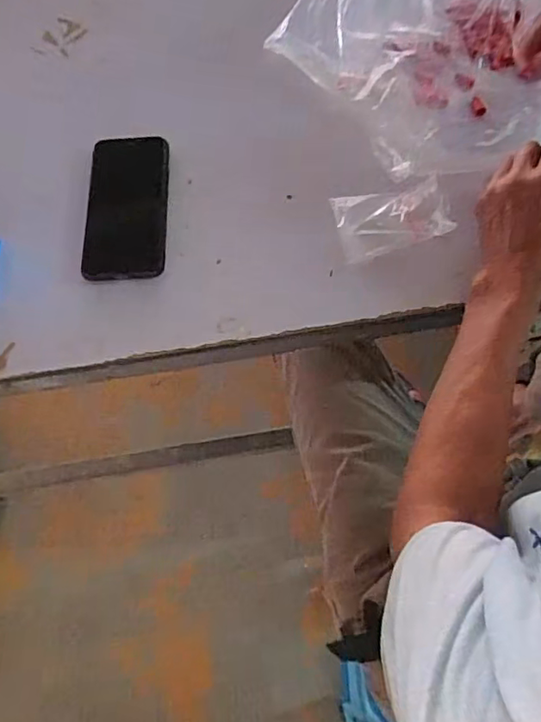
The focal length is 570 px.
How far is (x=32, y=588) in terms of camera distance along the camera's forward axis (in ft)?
4.241

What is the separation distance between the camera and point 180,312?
52.6 cm

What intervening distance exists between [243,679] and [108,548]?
0.383m

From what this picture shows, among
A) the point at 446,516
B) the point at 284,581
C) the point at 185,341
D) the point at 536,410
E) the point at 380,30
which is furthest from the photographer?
the point at 284,581

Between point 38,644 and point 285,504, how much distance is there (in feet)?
1.965

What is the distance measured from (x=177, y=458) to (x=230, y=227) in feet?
2.190

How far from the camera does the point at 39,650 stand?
1261 mm

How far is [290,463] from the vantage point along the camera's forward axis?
121.0cm

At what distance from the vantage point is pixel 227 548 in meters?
1.225

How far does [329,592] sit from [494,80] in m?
0.570

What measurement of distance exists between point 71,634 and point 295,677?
1.611ft

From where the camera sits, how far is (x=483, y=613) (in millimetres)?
251

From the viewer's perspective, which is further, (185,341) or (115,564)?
(115,564)

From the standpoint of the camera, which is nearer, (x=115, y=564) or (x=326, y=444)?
(x=326, y=444)

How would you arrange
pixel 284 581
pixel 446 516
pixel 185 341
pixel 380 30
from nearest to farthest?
1. pixel 446 516
2. pixel 185 341
3. pixel 380 30
4. pixel 284 581

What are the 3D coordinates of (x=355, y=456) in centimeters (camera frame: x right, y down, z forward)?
(8.8, 9.8, 59.3)

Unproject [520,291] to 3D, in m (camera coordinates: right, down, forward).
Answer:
(0.210, -0.059, 0.465)

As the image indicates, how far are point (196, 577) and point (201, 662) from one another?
0.502 feet

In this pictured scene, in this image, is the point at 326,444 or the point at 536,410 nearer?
the point at 326,444

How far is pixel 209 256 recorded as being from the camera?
0.545 m

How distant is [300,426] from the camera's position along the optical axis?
2.060ft

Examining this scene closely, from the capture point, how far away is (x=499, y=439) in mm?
426

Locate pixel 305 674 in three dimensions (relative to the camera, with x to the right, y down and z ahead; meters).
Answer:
(0.068, 0.595, 1.124)
